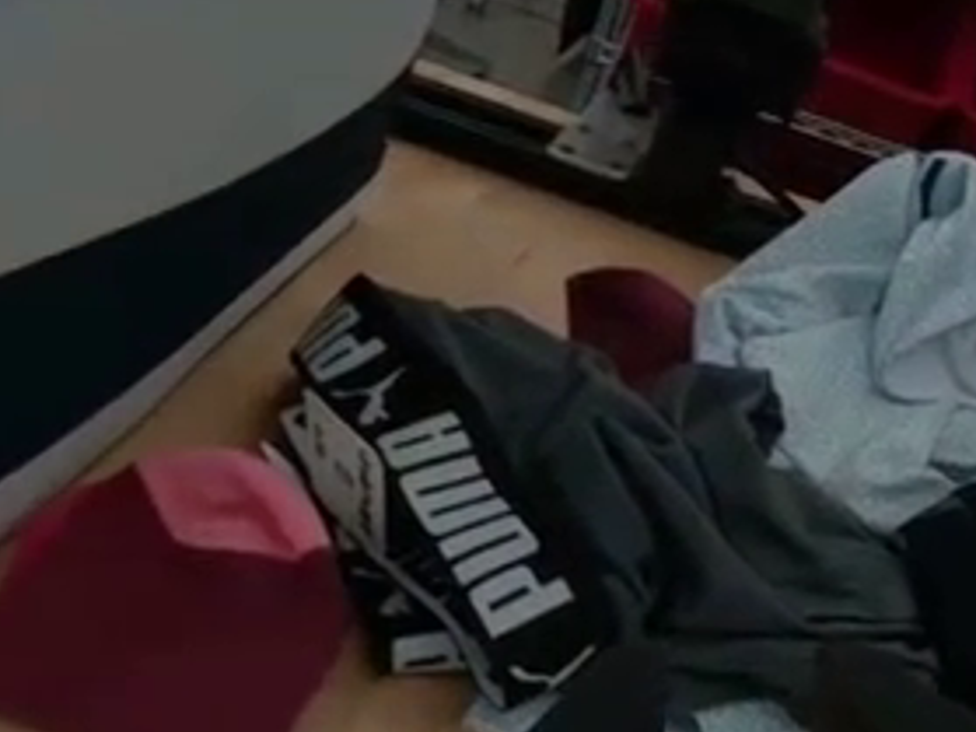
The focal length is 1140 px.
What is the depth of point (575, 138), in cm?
69.5
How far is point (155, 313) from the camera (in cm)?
33.2
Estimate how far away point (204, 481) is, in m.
0.307
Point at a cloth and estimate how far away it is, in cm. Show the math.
Position in the image: (166, 562)
Endpoints: (28, 530), (303, 702)
Span in the image = √((303 - 28)² + (702 - 530)²) = 324 px
Actual span ≈ 8.5 cm
Depth = focal length · actual span / span in the image = 1140 · 8.5 / 324 = 29.9 cm
